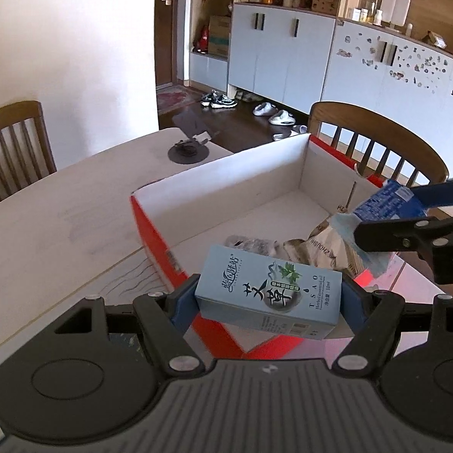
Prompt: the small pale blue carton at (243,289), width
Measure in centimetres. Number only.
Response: 3.5

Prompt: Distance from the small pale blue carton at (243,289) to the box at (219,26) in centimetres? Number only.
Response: 278.0

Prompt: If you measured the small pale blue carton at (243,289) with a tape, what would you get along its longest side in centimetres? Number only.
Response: 6.4

